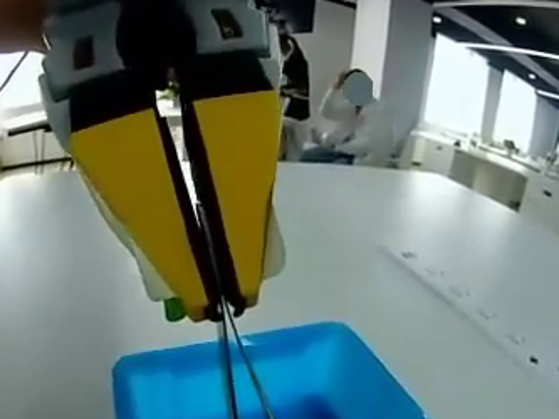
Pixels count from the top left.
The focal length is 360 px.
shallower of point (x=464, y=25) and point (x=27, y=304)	Point (x=27, y=304)
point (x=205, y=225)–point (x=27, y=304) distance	26.2 cm
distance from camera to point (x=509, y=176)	239.7 cm
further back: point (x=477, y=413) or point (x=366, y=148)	Point (x=366, y=148)
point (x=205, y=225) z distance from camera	7.1 cm
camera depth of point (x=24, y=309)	22.7 cm
